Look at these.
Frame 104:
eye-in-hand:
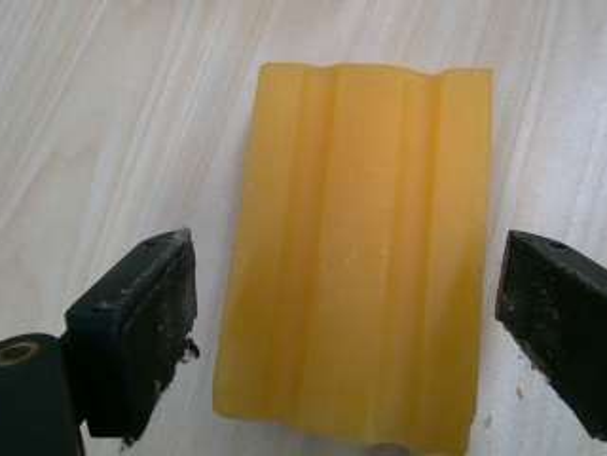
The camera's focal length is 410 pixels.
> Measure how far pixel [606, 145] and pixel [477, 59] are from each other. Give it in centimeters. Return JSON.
{"result_cm": 5.3}
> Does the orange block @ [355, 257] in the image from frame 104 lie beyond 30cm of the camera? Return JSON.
{"result": false}
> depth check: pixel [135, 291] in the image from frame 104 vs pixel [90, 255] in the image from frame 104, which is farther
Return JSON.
{"result": "pixel [90, 255] in the image from frame 104"}
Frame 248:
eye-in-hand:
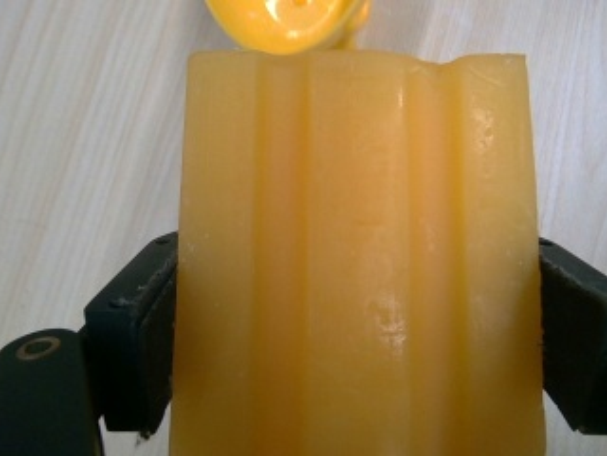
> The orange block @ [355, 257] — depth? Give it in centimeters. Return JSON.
{"result_cm": 7.4}
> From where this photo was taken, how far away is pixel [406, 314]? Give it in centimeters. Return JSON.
{"result_cm": 7.4}
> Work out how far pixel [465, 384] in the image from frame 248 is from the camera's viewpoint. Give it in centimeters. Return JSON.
{"result_cm": 7.4}
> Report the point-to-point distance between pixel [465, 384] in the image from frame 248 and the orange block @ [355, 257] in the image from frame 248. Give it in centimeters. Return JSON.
{"result_cm": 3.0}
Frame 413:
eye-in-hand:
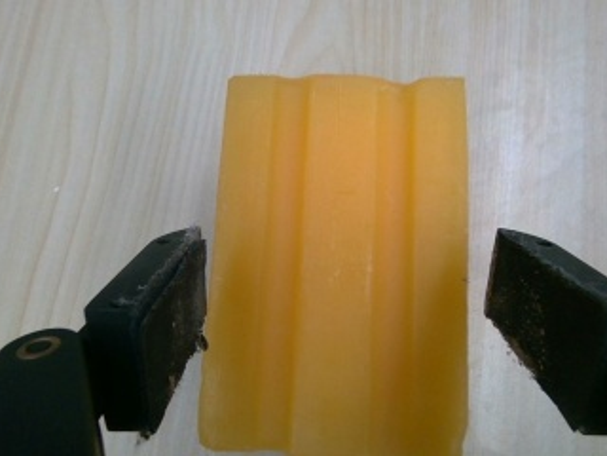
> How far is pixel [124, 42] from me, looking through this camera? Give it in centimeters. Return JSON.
{"result_cm": 23.0}
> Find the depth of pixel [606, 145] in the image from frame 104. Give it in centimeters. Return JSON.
{"result_cm": 13.7}
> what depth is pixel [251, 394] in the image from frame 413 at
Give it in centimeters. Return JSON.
{"result_cm": 10.9}
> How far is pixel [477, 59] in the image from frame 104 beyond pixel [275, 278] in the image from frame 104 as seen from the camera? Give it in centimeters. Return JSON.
{"result_cm": 3.5}
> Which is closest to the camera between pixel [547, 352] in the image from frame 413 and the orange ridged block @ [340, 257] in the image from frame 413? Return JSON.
{"result": "pixel [547, 352] in the image from frame 413"}
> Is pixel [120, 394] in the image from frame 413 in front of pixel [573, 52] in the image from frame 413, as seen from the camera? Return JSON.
{"result": true}
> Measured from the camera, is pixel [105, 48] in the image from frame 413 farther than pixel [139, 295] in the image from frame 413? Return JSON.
{"result": true}
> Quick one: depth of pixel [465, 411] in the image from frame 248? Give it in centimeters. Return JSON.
{"result_cm": 7.3}
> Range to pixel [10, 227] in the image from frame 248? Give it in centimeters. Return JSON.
{"result_cm": 21.7}
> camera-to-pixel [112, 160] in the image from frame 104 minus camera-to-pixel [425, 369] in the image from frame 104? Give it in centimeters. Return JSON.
{"result_cm": 6.2}
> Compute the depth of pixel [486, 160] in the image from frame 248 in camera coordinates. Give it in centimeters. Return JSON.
{"result_cm": 7.7}
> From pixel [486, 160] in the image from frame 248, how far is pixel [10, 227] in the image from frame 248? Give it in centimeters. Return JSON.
{"result_cm": 23.5}
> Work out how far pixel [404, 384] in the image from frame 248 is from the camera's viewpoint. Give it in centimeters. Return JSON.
{"result_cm": 7.3}
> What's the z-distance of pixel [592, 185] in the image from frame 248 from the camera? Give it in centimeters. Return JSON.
{"result_cm": 18.2}
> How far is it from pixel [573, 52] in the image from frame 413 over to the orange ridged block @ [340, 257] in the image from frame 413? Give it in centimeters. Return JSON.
{"result_cm": 18.6}
